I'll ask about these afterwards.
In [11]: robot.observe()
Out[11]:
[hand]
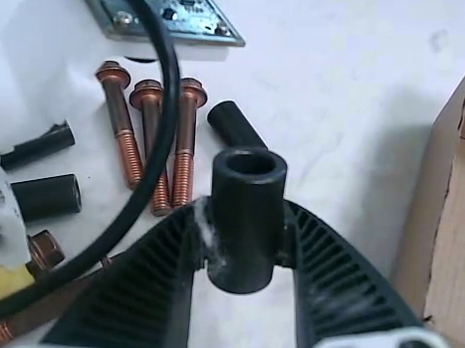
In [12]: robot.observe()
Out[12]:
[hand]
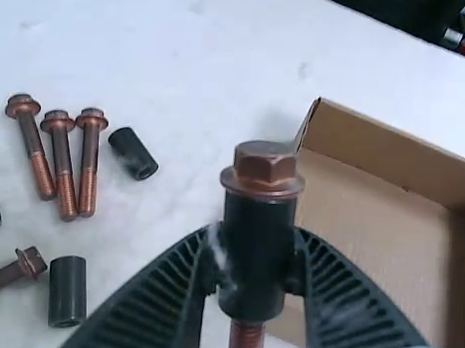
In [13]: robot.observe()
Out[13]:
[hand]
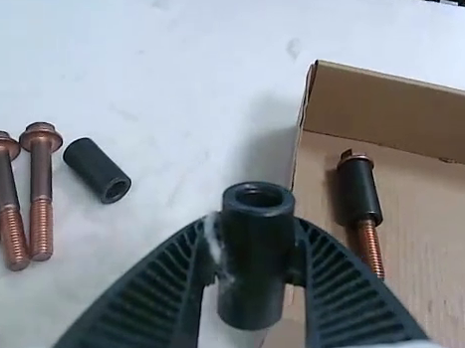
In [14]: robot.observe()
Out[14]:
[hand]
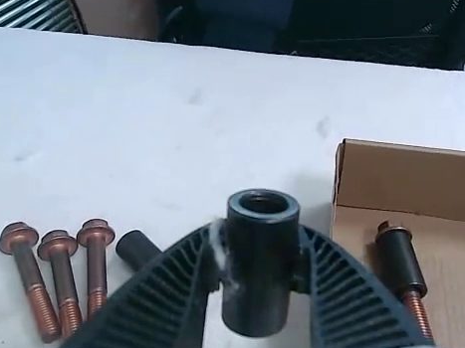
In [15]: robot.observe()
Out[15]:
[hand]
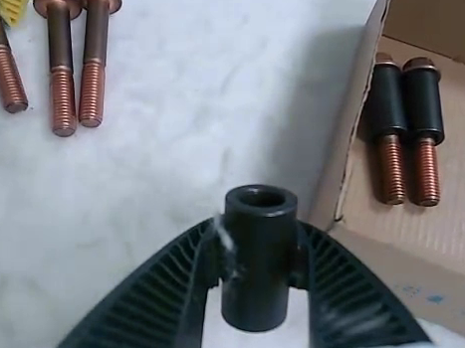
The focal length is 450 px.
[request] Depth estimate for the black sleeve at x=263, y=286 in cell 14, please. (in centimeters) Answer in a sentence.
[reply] The depth at the black sleeve at x=263, y=286 in cell 14 is 12.1 centimetres.
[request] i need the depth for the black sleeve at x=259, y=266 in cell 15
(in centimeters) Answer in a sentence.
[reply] The distance from the camera to the black sleeve at x=259, y=266 in cell 15 is 12.0 centimetres.
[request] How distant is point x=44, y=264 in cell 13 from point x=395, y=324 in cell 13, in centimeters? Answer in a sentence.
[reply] A string stretched from point x=395, y=324 in cell 13 to point x=44, y=264 in cell 13 would measure 18.5 centimetres.
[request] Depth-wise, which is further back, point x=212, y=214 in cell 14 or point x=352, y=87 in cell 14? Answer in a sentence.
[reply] Looking at point x=212, y=214 in cell 14 and point x=352, y=87 in cell 14, the one further back is point x=352, y=87 in cell 14.
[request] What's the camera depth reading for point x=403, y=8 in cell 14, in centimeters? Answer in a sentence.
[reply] The camera is separated from point x=403, y=8 in cell 14 by 73.4 centimetres.
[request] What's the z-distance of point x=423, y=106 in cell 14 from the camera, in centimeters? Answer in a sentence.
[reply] Point x=423, y=106 in cell 14 has a depth from the camera of 45.8 centimetres.
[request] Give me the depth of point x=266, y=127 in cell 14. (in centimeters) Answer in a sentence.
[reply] Judging by eye, point x=266, y=127 in cell 14 is 42.3 centimetres from the camera.
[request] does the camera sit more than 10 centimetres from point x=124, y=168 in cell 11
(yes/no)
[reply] Yes
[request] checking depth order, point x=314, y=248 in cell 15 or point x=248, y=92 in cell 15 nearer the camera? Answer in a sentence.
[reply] Looking at point x=314, y=248 in cell 15 and point x=248, y=92 in cell 15, the camera sits closer to point x=314, y=248 in cell 15.
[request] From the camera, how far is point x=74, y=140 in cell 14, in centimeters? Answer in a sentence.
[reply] Point x=74, y=140 in cell 14 appears at a camera distance of 40.3 centimetres.
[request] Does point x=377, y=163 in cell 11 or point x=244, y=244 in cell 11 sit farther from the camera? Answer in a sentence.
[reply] Of point x=377, y=163 in cell 11 and point x=244, y=244 in cell 11, the more remote from the camera is point x=377, y=163 in cell 11.
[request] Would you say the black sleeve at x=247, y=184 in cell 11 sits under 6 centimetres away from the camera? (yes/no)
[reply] No
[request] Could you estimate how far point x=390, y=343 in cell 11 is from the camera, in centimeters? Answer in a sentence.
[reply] The range from the camera to point x=390, y=343 in cell 11 is 7.9 centimetres.
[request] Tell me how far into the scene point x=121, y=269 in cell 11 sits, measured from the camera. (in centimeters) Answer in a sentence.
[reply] Point x=121, y=269 in cell 11 lies at roughly 10.7 centimetres from the camera.
